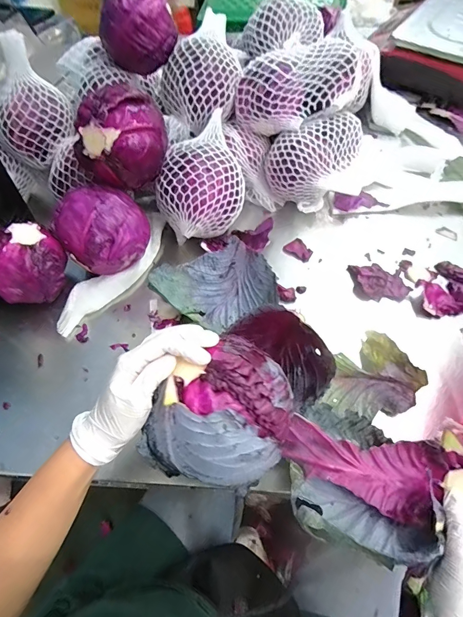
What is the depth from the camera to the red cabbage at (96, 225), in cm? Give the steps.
Edges: (53, 229), (150, 229)
Actual span across the line of sight ≈ 13.9 cm
Apparent span = 150 − 53 = 97 px
Focal length ≈ 360 px
Depth = focal length × actual span ÷ apparent span = 360 × 13.9 ÷ 97 = 51.6 cm
